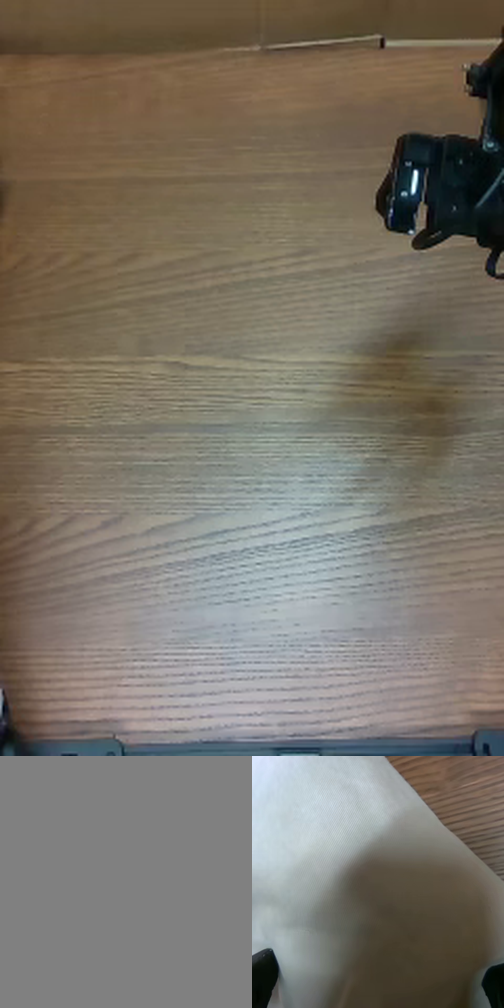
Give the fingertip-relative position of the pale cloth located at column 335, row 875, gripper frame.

2.5 centimetres to the left, then 2.3 centimetres up, then 3.8 centimetres forward

